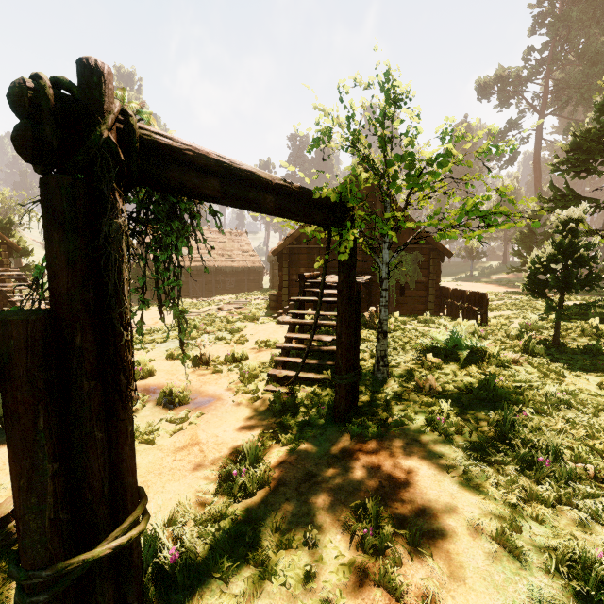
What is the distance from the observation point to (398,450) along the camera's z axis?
13.1ft

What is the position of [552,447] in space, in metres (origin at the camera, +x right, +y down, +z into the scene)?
(2.85, 1.66, 3.44)

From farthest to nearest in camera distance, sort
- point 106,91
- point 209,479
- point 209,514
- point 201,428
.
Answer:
point 201,428 > point 209,479 > point 209,514 > point 106,91

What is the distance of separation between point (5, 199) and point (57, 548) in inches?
2205

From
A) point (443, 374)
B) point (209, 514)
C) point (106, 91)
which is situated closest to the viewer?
point (106, 91)

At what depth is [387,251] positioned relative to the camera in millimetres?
5703

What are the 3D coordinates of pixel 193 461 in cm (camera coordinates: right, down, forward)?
(-148, 218, 415)

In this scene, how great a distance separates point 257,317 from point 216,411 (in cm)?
824

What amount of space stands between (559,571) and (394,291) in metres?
14.1

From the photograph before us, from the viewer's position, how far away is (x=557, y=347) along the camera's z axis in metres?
7.95

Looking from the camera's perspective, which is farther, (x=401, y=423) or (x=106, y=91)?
(x=401, y=423)

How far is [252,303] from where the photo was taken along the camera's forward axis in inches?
830

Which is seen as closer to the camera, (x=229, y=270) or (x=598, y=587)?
(x=598, y=587)

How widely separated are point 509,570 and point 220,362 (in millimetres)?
6757

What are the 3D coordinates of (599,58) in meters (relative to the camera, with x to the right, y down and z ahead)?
(26.33, -21.57, 26.70)

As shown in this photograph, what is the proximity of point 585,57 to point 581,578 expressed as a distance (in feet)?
159

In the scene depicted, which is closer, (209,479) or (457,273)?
(209,479)

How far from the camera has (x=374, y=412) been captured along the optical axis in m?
4.87

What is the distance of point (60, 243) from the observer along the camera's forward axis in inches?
64.1

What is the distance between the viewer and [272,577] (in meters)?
2.48

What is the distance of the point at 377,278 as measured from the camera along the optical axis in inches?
629

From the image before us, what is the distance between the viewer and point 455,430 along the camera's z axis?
13.7 feet

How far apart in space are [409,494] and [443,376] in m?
3.18
